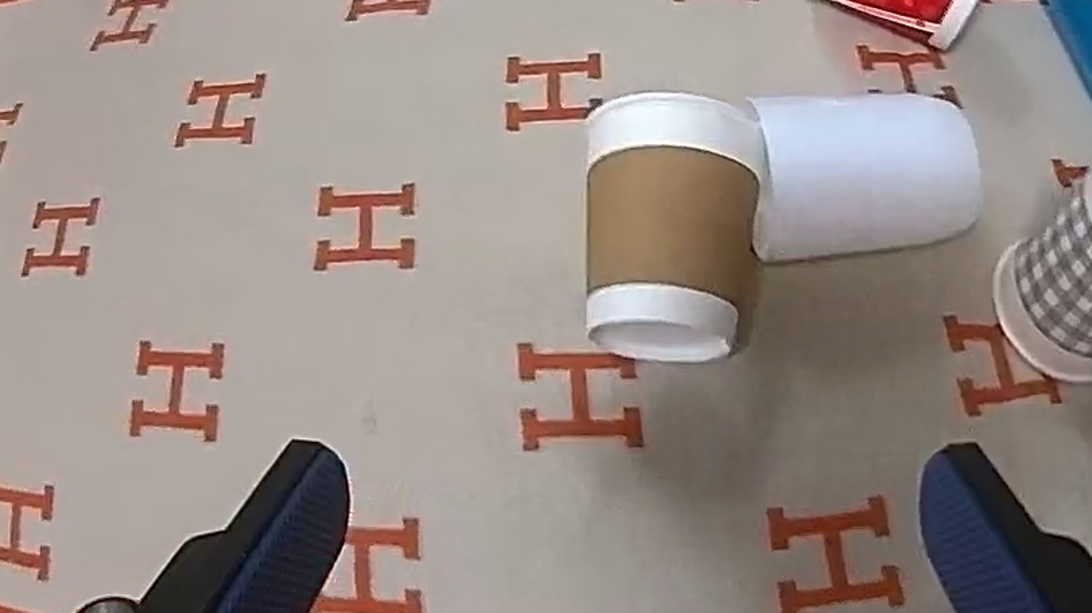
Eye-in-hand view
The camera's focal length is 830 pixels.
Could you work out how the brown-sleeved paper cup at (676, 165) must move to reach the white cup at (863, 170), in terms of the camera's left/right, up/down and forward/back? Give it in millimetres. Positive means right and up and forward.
73, -1, 13

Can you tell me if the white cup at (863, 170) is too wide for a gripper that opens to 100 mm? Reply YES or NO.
NO

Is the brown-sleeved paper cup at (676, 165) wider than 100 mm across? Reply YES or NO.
NO

